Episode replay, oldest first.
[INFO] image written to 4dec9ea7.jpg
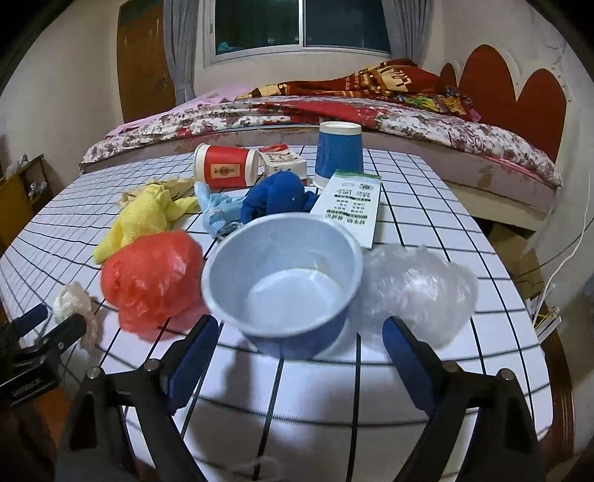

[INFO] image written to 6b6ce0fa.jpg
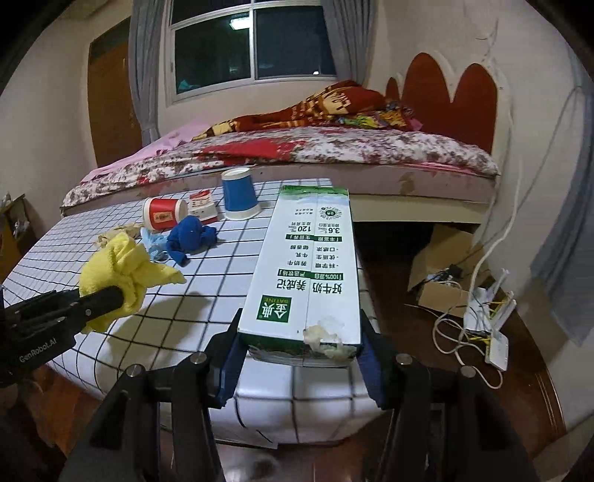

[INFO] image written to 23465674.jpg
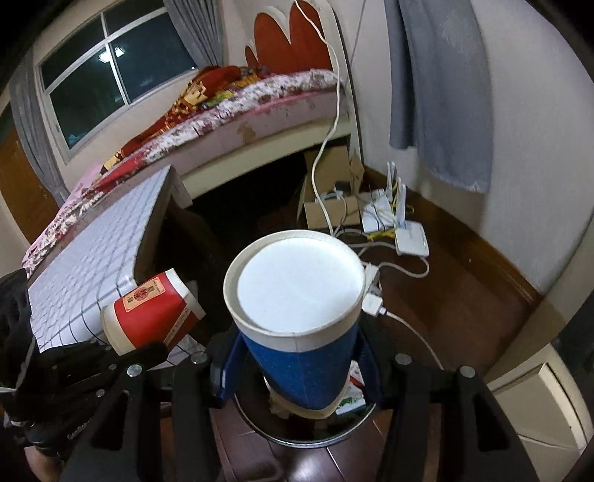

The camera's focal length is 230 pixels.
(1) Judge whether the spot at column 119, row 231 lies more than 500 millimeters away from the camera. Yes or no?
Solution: no
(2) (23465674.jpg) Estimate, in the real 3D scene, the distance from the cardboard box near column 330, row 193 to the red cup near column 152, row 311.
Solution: 865 millimeters
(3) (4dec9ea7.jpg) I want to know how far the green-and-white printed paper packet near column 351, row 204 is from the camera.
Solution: 183 millimeters
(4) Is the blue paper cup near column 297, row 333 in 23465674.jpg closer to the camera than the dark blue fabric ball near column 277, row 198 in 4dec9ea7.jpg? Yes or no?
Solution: yes
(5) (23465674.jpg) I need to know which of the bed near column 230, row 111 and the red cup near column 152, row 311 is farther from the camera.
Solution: the bed
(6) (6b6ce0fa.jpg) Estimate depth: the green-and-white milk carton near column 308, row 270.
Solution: 110 millimeters
